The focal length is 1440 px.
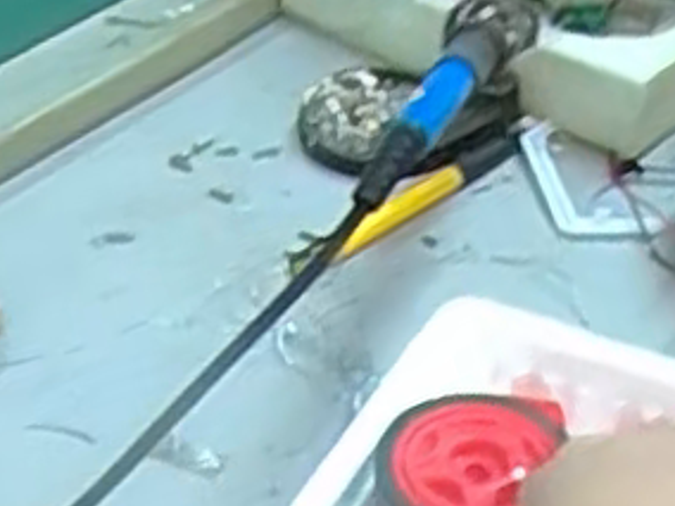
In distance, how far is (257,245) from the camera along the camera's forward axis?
1.853 feet

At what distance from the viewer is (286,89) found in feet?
2.198

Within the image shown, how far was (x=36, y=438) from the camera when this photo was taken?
49.1 centimetres

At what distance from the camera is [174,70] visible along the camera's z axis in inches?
26.68

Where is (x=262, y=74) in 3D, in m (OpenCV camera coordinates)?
(-0.036, -0.085, 0.688)

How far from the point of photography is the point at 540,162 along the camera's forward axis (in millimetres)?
623

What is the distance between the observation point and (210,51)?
69.1 cm

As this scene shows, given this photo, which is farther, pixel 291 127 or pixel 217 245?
pixel 291 127

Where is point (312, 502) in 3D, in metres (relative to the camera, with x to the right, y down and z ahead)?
(-0.007, 0.071, 0.414)

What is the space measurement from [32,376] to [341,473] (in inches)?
5.40

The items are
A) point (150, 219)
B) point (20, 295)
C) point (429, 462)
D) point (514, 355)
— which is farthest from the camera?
point (150, 219)

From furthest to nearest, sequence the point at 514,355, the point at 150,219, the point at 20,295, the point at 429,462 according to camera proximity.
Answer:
the point at 150,219 > the point at 20,295 > the point at 514,355 > the point at 429,462

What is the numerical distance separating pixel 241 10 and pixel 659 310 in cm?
27.0

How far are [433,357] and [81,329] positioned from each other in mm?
133

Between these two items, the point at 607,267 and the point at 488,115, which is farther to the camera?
the point at 488,115

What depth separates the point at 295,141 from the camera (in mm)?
627

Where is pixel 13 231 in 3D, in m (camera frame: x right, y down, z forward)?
(-0.130, -0.008, 0.568)

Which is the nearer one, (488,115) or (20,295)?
(20,295)

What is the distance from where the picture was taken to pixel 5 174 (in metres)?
0.603

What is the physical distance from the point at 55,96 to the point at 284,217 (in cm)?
13.0

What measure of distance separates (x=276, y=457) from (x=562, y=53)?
24.5 cm

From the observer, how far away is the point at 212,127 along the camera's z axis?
63.9cm

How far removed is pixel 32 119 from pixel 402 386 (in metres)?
0.243
